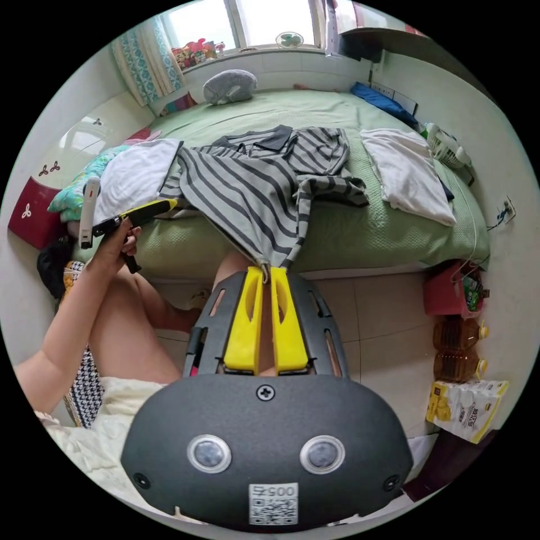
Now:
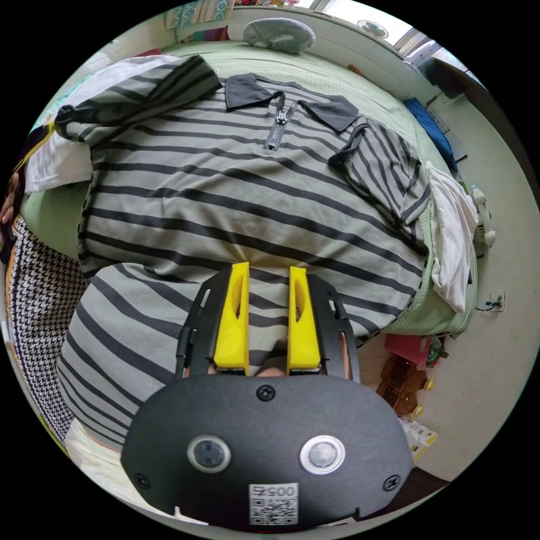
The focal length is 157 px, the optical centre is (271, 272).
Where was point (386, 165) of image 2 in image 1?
[313, 151]
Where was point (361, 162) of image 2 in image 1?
[295, 158]
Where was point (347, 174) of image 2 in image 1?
[284, 168]
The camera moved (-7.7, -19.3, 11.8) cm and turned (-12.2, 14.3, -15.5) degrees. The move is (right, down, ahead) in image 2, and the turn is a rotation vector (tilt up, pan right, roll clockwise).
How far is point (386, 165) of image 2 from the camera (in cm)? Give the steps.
In image 1: (313, 151)
Lens distortion: too large to triangulate
Estimated depth ≈ 20.5 cm
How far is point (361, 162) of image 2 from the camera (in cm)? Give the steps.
In image 1: (295, 158)
Lens distortion: too large to triangulate
Estimated depth ≈ 20.1 cm
